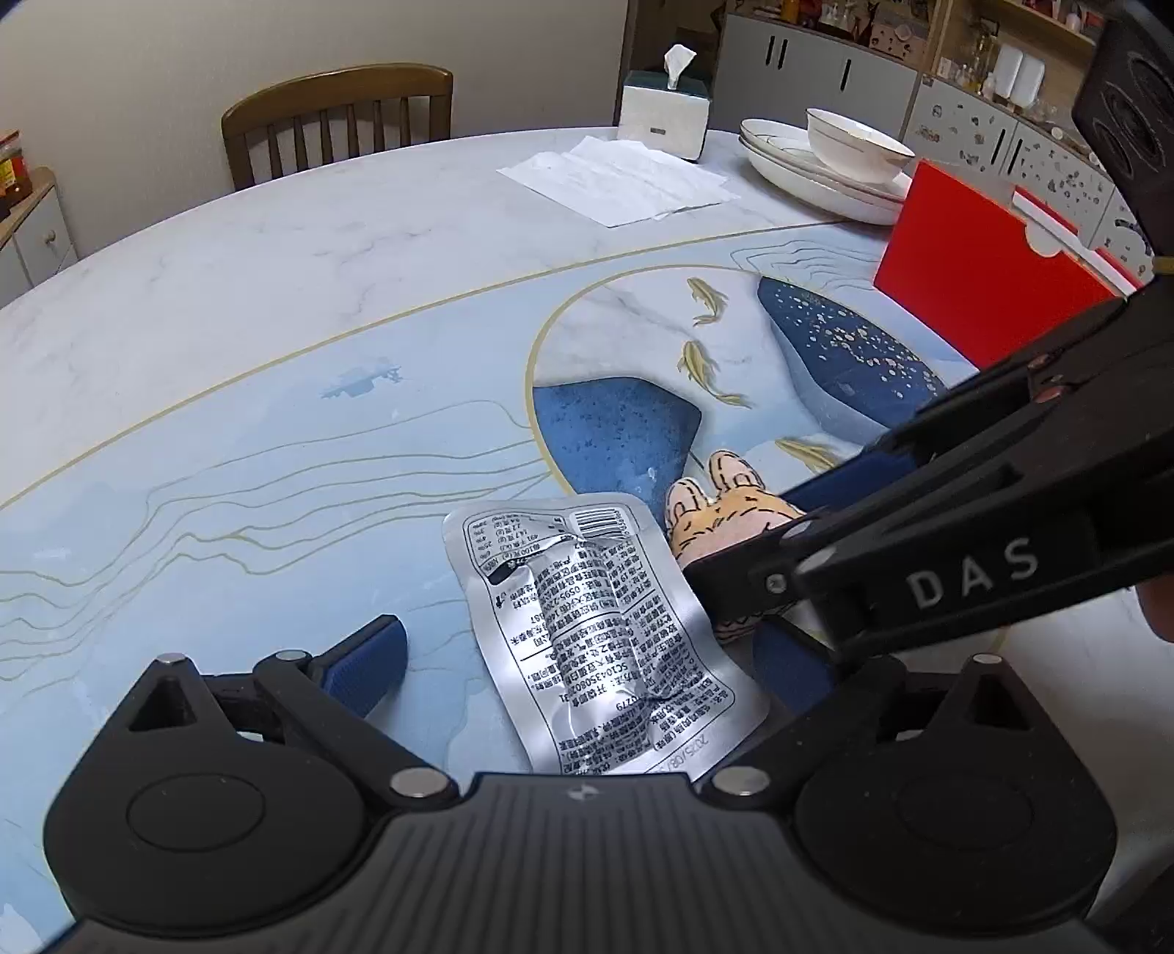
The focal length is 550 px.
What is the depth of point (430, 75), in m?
0.793
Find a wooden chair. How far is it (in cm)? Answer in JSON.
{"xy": [339, 91], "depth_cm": 76.9}
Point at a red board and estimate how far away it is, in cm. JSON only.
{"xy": [976, 294], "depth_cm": 28.1}
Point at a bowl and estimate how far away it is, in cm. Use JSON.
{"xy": [830, 162], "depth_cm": 41.5}
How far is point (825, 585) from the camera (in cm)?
8.4
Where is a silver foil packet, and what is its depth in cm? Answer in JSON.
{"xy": [595, 632], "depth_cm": 14.0}
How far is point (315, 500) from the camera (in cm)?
18.7
